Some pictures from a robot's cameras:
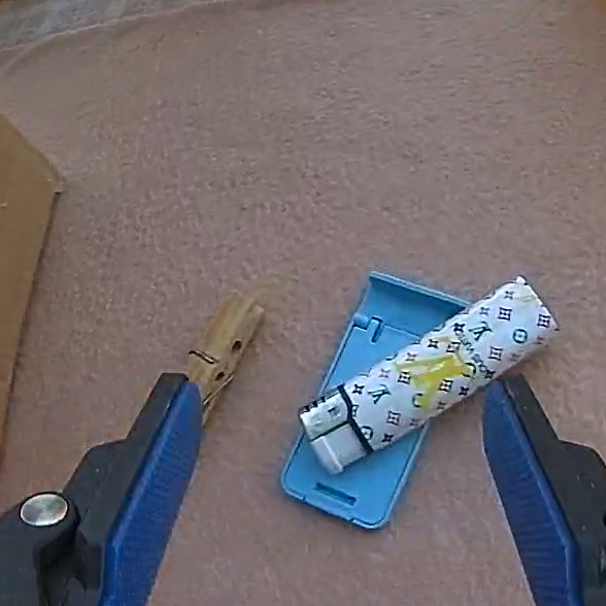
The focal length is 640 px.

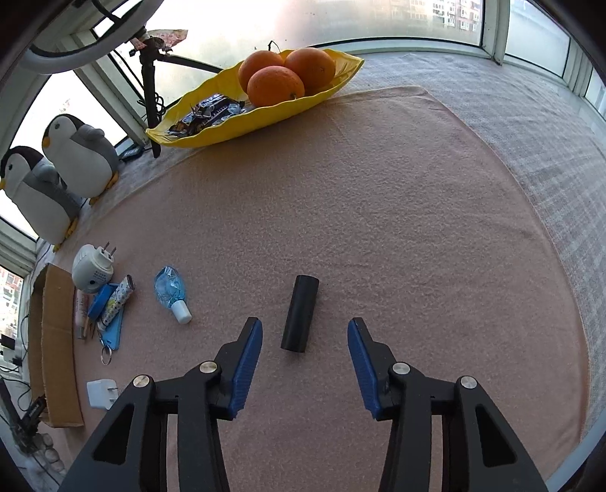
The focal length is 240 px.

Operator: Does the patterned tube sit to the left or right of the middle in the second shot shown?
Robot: Left.
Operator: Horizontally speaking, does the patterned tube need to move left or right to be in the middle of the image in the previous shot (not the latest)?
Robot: Left.
